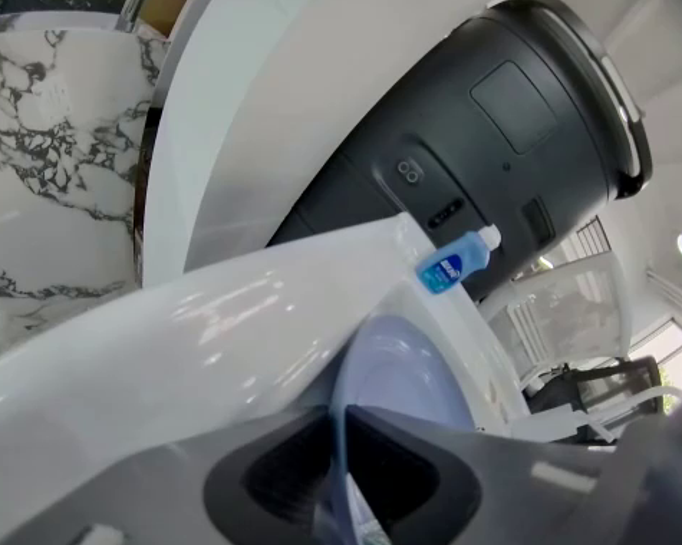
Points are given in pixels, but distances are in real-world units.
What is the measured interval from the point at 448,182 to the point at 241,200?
0.390 m

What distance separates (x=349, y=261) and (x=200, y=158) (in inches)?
10.31

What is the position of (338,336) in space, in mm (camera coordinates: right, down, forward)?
(-1, 37, 120)

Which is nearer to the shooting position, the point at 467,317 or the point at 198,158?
the point at 198,158

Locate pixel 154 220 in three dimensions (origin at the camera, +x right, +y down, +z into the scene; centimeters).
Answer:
(-39.1, -12.5, 36.7)

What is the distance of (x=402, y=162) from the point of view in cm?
41.6

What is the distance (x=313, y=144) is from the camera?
34.7 cm

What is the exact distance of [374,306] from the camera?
0.551 ft

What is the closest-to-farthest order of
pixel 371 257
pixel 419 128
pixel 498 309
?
pixel 371 257
pixel 419 128
pixel 498 309

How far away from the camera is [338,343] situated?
117mm

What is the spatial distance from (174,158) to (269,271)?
0.350 meters

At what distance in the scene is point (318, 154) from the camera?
0.381 meters

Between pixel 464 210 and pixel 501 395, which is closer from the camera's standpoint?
pixel 501 395

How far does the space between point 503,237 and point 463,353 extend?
1.009ft

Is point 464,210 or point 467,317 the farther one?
point 464,210

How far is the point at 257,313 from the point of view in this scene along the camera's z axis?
85 mm

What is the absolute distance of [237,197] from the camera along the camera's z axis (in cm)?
32.5

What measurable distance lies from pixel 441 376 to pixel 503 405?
0.212m

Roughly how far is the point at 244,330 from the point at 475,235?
0.892 feet

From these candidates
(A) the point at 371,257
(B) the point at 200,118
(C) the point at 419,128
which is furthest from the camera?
(C) the point at 419,128

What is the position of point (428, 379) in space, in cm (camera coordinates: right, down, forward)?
(9.3, 10.9, 19.9)

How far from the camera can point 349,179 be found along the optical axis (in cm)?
45.9

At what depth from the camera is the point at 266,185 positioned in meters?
0.356
